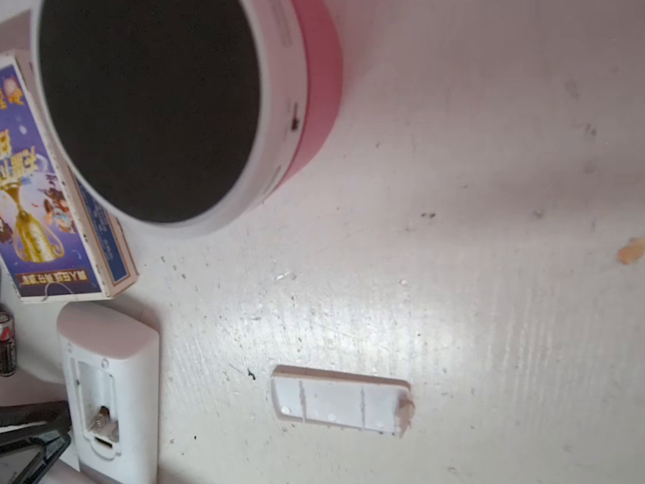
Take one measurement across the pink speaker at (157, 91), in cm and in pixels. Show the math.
True size ≈ 6.1 cm
Edge pixels: (37, 91), (307, 91)
Apparent size = 307 − 37 = 270 px
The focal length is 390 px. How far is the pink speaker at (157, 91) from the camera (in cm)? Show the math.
Distance from the camera = focal length × true size ÷ apparent size = 390 × 6.1 ÷ 270 = 8.8 cm
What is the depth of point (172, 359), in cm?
19.9
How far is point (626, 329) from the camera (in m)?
0.122
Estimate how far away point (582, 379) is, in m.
0.133
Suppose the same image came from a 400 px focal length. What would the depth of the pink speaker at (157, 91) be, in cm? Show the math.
Distance from the camera = focal length × true size ÷ apparent size = 400 × 6.1 ÷ 270 = 9.0 cm
